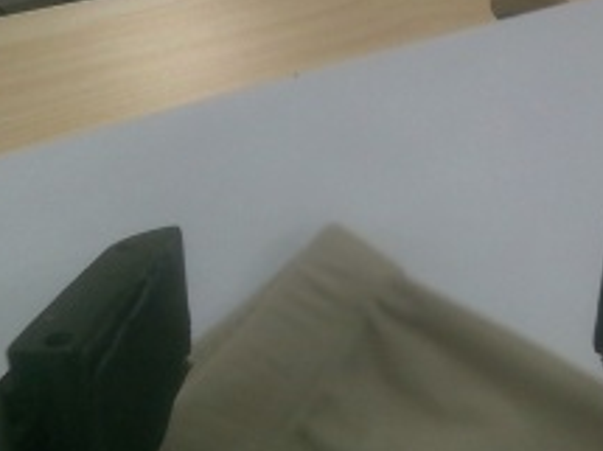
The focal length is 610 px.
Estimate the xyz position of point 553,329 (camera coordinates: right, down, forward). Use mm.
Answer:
(73, 30, 172)

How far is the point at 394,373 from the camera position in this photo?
159 mm

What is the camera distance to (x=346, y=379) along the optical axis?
0.16 meters

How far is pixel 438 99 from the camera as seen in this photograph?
229 millimetres

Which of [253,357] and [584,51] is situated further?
[584,51]

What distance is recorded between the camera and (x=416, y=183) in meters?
0.20

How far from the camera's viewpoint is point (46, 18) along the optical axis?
0.28 metres

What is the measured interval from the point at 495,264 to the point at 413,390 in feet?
0.17

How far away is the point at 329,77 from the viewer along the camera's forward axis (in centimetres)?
23.2

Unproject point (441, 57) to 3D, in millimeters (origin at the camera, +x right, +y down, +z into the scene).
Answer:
(57, -68, 244)

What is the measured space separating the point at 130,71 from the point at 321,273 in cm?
13.7

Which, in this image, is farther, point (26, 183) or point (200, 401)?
point (26, 183)

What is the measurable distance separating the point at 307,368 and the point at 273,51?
164 millimetres

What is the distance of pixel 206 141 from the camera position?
0.680 ft

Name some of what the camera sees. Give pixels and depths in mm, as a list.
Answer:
- pale wooden tabletop [88, 46]: 266 mm

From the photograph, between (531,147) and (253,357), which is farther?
(531,147)

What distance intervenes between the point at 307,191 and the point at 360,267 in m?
0.03

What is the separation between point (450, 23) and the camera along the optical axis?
0.30 m
